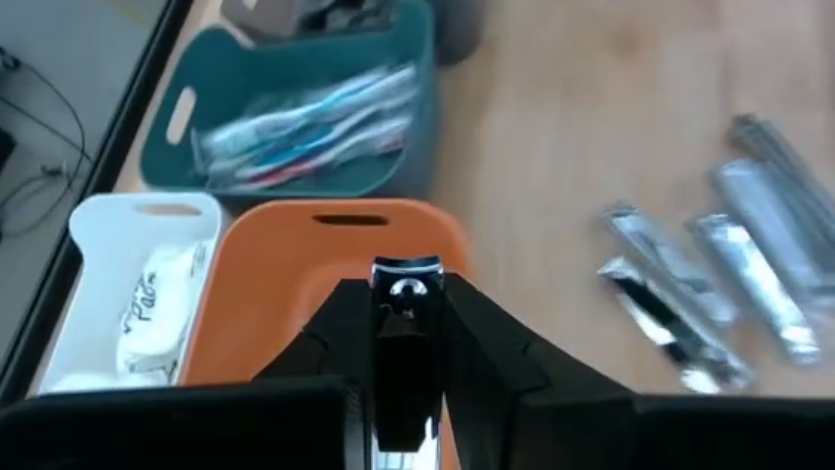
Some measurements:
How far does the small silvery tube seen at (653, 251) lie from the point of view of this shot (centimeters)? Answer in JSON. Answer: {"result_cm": 26.5}
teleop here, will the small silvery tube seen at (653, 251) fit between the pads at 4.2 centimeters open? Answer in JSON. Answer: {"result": true}
